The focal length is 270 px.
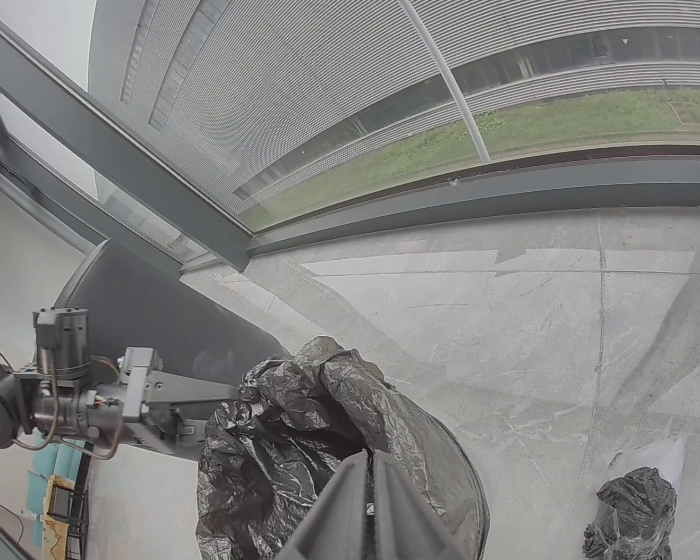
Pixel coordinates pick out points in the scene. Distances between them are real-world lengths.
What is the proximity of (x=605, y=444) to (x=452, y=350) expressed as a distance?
24.0cm

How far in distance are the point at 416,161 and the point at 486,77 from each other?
226mm

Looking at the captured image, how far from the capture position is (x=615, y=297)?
26.8cm

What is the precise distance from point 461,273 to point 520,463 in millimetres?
303

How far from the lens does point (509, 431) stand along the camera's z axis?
0.903ft

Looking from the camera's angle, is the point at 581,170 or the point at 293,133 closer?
the point at 581,170

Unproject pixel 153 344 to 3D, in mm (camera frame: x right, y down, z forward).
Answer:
(-287, 86, 346)

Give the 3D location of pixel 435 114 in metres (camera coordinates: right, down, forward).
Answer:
(0.147, -0.295, 0.440)

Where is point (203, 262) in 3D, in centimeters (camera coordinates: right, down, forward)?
(-95.7, -12.6, 169.5)

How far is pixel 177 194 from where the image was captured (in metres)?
0.940

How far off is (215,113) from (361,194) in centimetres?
43.6

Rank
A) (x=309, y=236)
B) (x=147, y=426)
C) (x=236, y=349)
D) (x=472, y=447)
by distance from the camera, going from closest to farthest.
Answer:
(x=147, y=426) → (x=472, y=447) → (x=236, y=349) → (x=309, y=236)

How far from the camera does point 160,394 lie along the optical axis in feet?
0.580

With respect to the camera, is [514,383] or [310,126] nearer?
[514,383]

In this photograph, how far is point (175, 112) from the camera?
26.02 inches

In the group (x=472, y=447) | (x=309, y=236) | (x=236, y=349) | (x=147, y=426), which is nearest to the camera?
(x=147, y=426)

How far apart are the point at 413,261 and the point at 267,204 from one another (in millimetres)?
600

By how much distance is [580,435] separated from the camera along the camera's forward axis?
0.219 meters

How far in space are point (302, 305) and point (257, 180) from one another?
424 mm

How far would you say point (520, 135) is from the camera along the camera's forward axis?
399 mm

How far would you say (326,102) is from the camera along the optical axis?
1.654ft

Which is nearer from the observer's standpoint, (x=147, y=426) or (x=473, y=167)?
(x=147, y=426)

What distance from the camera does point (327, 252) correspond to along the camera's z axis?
30.29 inches
